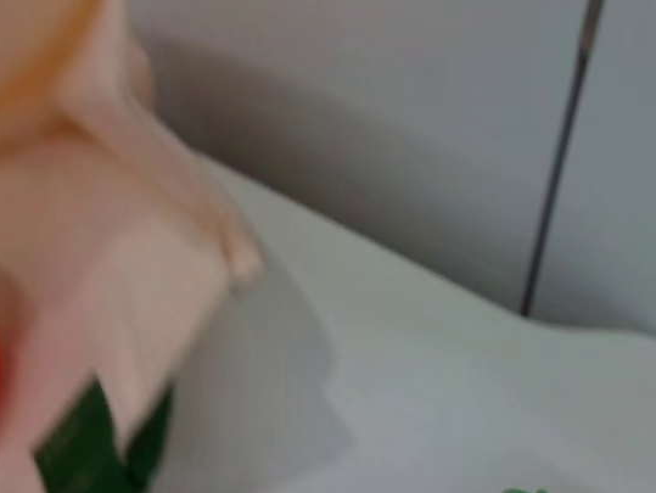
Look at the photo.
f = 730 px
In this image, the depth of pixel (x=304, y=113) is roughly 36cm.
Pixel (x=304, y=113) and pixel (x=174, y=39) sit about 9cm from each other.
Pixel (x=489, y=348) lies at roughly 30cm from the camera.
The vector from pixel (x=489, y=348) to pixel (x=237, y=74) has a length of 19cm.
